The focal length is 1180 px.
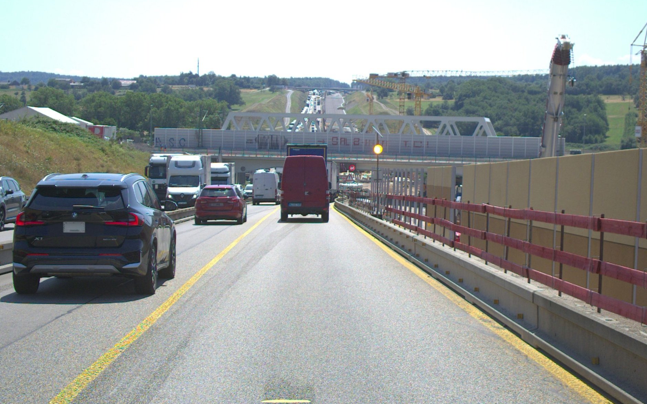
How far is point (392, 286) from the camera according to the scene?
1772 cm

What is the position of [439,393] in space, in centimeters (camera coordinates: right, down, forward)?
(85, 139, 862)

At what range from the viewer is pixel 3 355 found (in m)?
10.2

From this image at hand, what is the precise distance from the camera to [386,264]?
72.9 ft

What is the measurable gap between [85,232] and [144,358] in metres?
4.48

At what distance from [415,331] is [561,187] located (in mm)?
29376

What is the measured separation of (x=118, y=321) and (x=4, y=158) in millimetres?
63854

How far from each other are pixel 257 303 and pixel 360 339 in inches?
142

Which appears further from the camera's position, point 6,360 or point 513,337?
point 513,337

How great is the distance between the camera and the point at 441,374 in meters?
9.51

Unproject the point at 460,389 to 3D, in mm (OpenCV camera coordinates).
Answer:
(1033, 1403, 8885)

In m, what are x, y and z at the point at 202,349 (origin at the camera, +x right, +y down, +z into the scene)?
(-1.10, 1.34, 10.79)

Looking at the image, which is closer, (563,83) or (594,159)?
(594,159)

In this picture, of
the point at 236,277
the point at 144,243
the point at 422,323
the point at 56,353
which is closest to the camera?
the point at 56,353

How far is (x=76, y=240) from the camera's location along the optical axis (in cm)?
1440

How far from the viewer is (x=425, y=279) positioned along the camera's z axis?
19.1m

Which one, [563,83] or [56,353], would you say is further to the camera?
[563,83]

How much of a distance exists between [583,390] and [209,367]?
2995 mm

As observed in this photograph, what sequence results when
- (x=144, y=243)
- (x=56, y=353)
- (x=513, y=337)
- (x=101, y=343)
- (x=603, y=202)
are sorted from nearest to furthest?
(x=56, y=353) < (x=101, y=343) < (x=513, y=337) < (x=144, y=243) < (x=603, y=202)

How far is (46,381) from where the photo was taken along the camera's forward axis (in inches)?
351

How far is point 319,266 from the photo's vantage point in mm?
21562

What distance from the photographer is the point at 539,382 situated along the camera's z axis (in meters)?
9.14

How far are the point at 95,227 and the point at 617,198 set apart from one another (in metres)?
21.5
